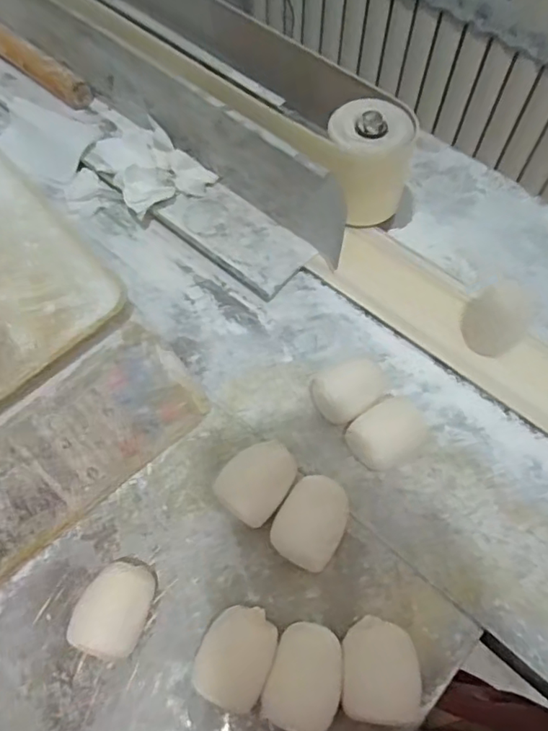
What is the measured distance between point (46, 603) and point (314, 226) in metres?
0.391

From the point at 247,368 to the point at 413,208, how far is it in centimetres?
25.6

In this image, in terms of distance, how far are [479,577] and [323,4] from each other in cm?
134.0

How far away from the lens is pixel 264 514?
431 mm

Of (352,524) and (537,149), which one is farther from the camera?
(537,149)

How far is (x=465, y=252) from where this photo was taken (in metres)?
0.571

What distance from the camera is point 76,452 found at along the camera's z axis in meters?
0.438

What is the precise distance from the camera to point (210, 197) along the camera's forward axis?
1.955 feet

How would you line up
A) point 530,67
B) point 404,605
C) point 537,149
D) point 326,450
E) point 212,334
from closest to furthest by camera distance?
point 404,605, point 326,450, point 212,334, point 530,67, point 537,149

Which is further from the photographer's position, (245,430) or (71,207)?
(71,207)

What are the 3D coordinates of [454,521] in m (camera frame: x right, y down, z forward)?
(0.145, 0.125, 0.454)

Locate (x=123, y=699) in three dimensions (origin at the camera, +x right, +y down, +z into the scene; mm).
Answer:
(-107, 237, 402)

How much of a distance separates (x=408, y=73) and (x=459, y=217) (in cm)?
85.9

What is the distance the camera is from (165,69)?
53.9 centimetres

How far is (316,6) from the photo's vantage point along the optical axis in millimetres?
1335

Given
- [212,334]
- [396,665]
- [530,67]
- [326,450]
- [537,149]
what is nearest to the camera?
[396,665]

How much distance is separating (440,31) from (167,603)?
3.979 ft

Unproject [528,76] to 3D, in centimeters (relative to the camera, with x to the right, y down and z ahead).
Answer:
(49.4, -56.0, 109.6)

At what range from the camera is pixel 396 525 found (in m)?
0.451

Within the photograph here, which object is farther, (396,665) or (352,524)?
(352,524)

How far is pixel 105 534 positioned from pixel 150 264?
26.1cm

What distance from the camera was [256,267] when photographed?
1.786ft

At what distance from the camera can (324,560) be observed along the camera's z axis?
0.423m
